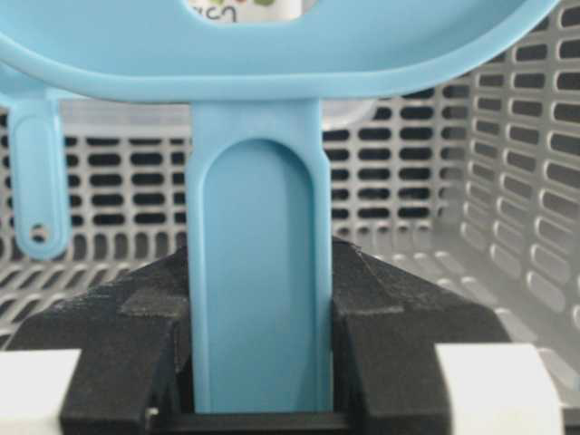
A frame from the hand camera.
How far from the surface at (328, 154) is the surface at (103, 131)?
=> 16.2 cm
Taking 77 cm as the threshold, is the surface at (63, 263) beyond it from the camera? Answer yes or no.
=> no
is the surface at (466, 138) behind the surface at (27, 164) depth-wise
Answer yes or no.
=> yes
I want to know how far the surface at (328, 154) is from the camera.
=> 41.7 cm
What distance separates the surface at (385, 230) from the camera?
=> 42.6 cm
